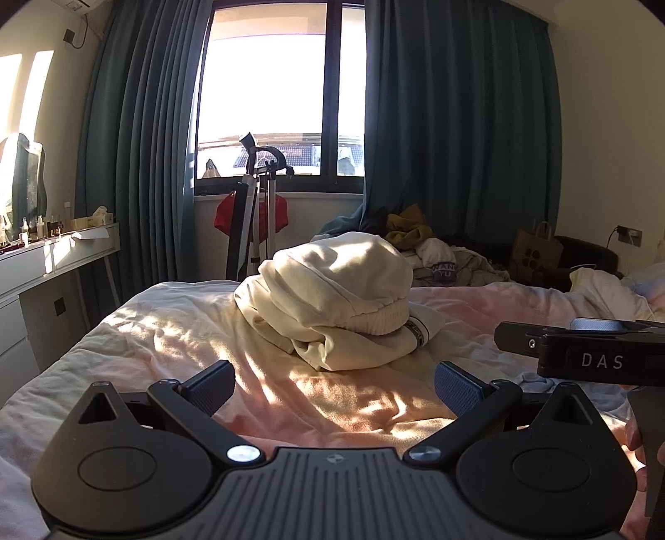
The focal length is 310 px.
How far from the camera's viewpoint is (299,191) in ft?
5.39

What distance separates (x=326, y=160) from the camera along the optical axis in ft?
5.58

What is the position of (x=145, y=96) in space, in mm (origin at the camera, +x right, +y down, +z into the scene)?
(-1130, -1147, 1307)

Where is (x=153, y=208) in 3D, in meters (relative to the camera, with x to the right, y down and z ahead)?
(-1.024, -0.454, 1.479)

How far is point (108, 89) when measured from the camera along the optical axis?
1219 millimetres

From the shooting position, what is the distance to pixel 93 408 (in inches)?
2.60

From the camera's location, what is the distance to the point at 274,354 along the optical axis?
0.43 m

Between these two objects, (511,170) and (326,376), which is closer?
(326,376)

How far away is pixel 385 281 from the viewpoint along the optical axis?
0.42 meters

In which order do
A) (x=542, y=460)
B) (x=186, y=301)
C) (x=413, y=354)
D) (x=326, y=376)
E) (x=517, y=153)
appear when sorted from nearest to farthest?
(x=542, y=460)
(x=326, y=376)
(x=413, y=354)
(x=186, y=301)
(x=517, y=153)

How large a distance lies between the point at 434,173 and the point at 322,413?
5.099 feet

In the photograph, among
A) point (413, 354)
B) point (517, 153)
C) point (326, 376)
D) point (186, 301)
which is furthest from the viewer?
point (517, 153)

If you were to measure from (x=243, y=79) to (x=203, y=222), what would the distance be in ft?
3.06

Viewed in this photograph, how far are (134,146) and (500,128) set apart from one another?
217.9 cm

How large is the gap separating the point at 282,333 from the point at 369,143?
1293mm

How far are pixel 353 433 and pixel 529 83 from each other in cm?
225.4

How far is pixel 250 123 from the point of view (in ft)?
5.33

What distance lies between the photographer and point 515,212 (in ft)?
5.41

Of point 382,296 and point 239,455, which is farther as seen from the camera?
point 382,296

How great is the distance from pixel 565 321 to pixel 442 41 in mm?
1744

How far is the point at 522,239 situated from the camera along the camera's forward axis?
149.2 centimetres

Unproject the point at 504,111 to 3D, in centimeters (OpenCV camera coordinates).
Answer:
(103.8, -109.0, 146.3)

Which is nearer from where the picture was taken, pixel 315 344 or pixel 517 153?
pixel 315 344
